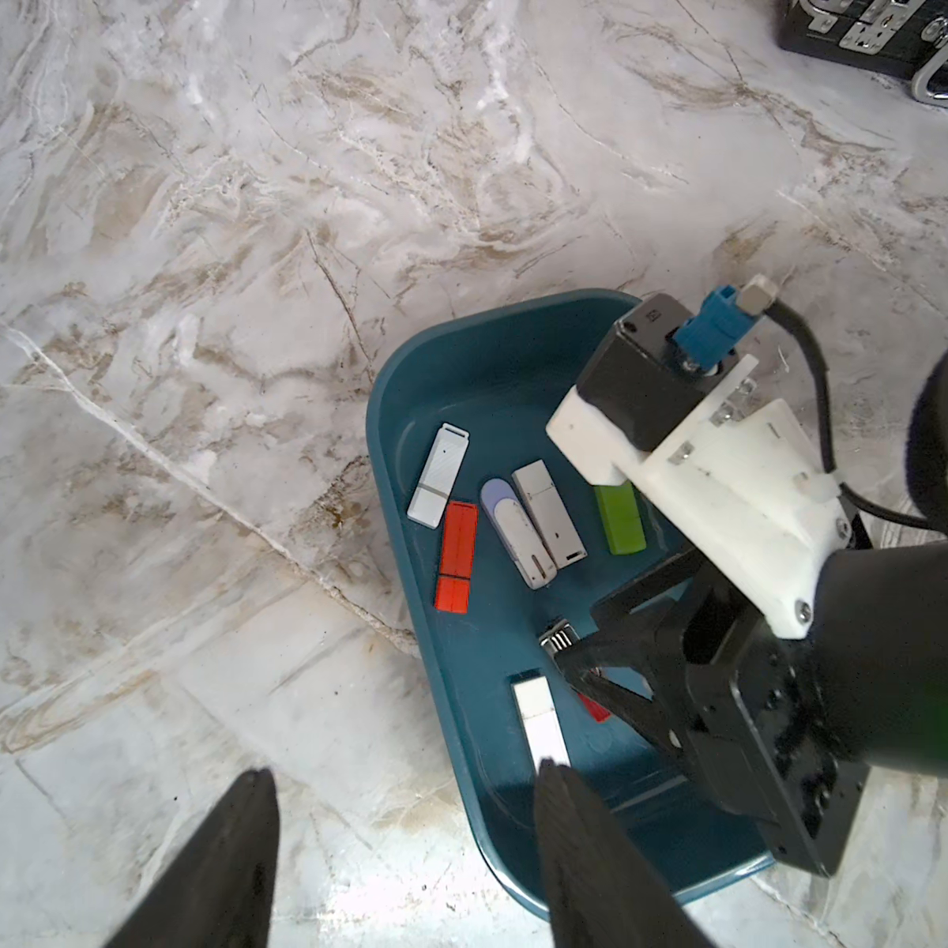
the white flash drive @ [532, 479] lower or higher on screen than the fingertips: Higher.
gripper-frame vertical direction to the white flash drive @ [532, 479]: Down.
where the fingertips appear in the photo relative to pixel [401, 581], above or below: Below.
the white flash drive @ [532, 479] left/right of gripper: Right.
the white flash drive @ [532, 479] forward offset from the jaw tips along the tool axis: 8.0in.
